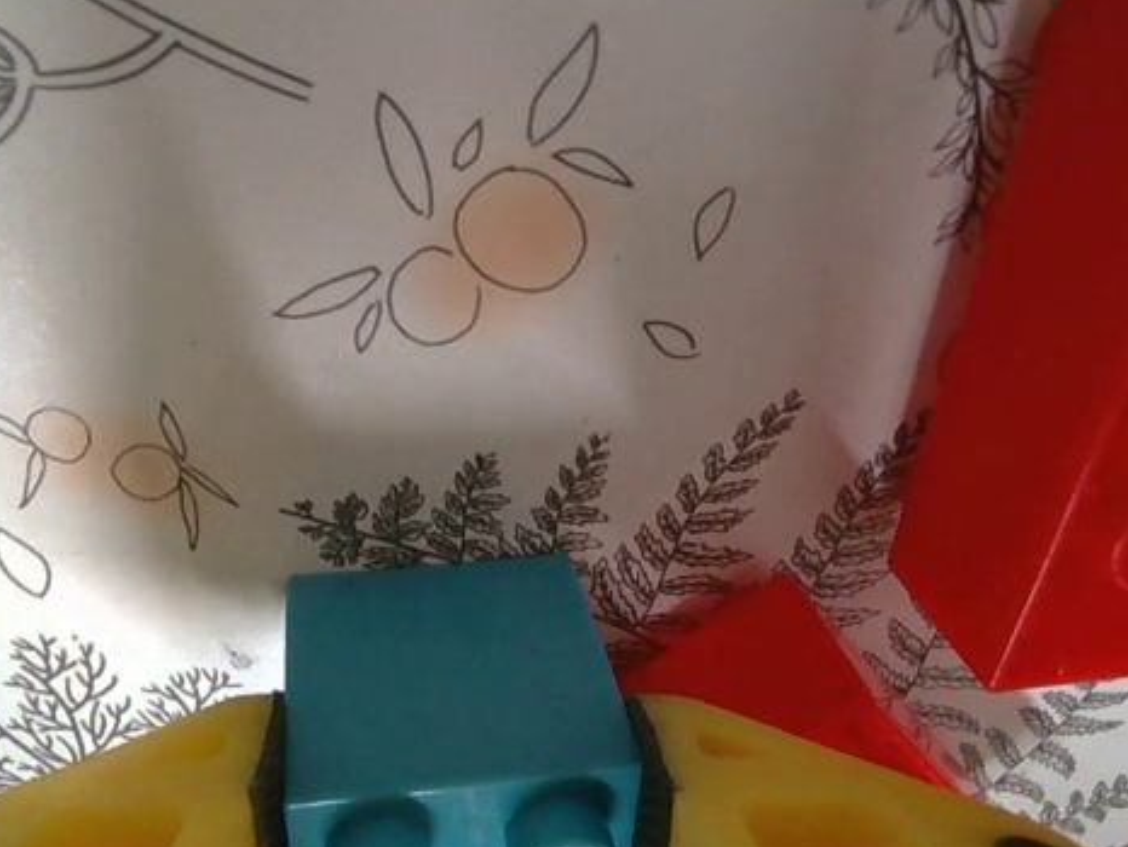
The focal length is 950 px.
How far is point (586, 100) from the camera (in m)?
0.08
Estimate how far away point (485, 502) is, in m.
0.10
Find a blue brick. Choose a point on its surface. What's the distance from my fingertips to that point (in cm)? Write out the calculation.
Where the fingertips would meet: pixel (459, 743), depth ≈ 9.4 cm
Blue brick: pixel (463, 753), depth ≈ 8.2 cm
Ahead = object depth - fingertip depth = 8.2 - 9.4 = -1.2 cm
Right of the fingertips ≈ 0.0 cm
Down from the fingertips ≈ -0.3 cm
Distance = √(ahead² + right² + down²) = √((-1.2)² + 0.0² + (-0.3)²) = 1.2 cm
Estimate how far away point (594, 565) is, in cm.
10.7
